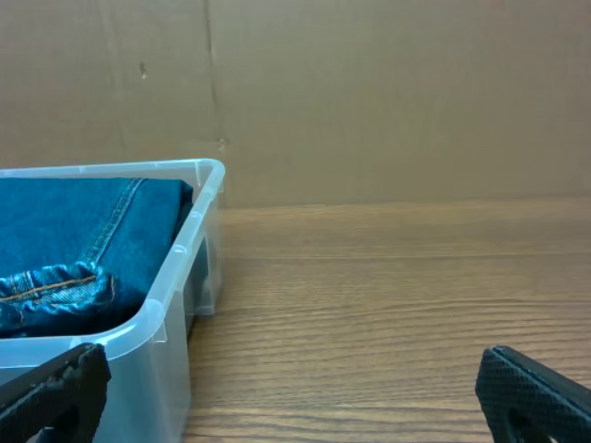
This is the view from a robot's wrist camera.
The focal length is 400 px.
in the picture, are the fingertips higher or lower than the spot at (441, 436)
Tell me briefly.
The fingertips are higher in the picture.
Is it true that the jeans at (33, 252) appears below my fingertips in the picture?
No.
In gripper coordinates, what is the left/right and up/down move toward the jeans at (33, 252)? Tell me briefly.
It's 0.191 meters left and 0.072 meters down.
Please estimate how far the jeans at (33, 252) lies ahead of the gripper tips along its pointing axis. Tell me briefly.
Something like 0.182 meters.
